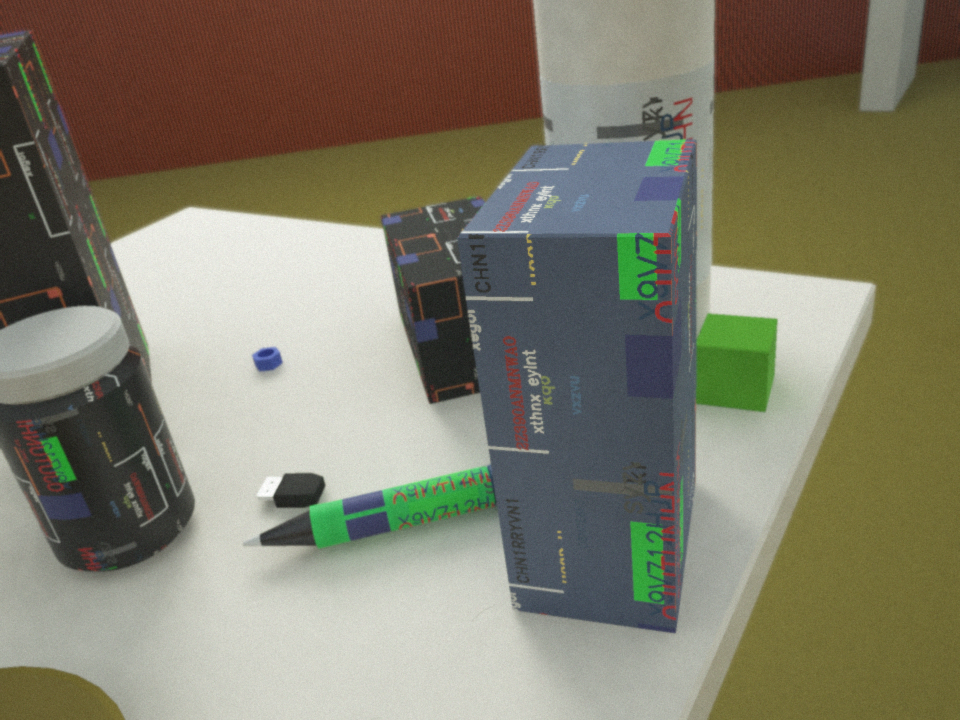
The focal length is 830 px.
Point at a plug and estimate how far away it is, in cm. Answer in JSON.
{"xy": [293, 490], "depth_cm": 39.3}
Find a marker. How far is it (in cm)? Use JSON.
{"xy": [384, 510], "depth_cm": 36.0}
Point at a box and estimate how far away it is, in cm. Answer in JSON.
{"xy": [590, 374], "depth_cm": 25.6}
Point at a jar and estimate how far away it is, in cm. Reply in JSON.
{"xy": [89, 440], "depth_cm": 33.6}
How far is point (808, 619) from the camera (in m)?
1.098
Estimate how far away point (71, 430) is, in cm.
33.1
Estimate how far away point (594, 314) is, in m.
0.245
